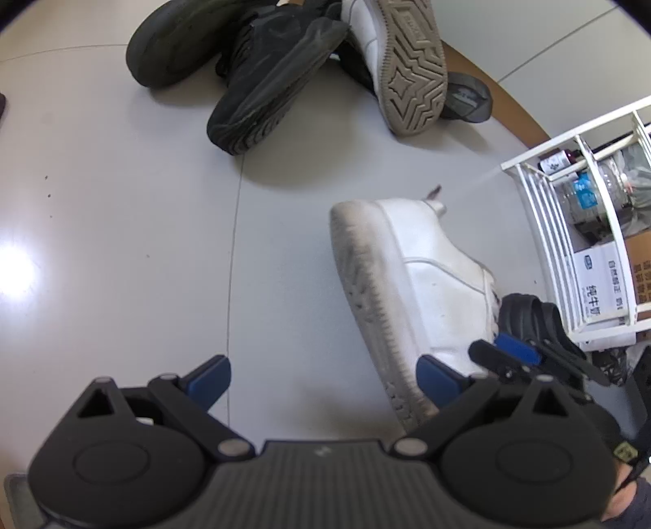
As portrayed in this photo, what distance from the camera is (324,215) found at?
1.062ft

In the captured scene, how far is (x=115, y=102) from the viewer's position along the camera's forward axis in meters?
0.23

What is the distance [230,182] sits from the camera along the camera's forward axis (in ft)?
0.92

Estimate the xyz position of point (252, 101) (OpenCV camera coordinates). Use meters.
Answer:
(-0.067, -0.157, 0.214)

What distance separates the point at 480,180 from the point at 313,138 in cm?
36.1

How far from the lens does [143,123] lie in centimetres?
24.3

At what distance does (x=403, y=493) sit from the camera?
0.04 meters

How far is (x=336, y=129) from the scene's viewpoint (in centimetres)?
35.9

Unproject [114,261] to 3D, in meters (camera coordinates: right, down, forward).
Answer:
(-0.198, -0.019, 0.216)

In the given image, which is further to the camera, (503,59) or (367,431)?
(503,59)

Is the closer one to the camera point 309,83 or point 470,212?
point 309,83

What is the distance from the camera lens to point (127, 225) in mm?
226

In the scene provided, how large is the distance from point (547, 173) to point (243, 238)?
980mm

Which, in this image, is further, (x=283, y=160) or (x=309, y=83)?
(x=309, y=83)

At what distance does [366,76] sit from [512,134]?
1.954ft

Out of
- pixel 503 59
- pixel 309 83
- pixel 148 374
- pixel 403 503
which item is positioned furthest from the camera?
pixel 503 59

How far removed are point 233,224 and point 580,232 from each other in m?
1.25

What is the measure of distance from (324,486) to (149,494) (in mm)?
36

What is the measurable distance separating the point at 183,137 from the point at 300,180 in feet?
0.47

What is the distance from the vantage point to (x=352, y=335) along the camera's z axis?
0.31m

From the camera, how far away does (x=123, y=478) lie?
0.130 feet

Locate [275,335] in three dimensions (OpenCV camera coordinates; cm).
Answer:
(-5.2, 5.0, 27.5)

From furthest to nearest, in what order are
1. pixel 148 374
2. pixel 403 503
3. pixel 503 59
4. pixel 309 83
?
pixel 503 59 > pixel 309 83 > pixel 148 374 > pixel 403 503
